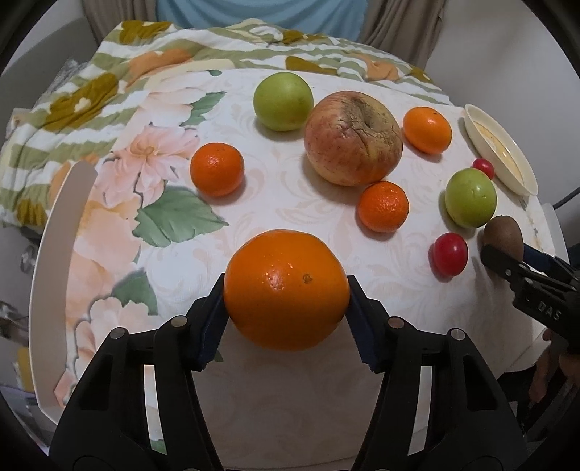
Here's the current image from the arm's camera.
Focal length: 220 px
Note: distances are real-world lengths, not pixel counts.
If I drew a straight line from point column 267, row 68 to point column 306, row 244, how long would it be? 0.666m.
how far between point column 439, row 114 and point column 349, row 192 0.150m.
Would you say point column 371, row 230 lies more than 0.3m from where the camera is? Reply YES or NO. NO.
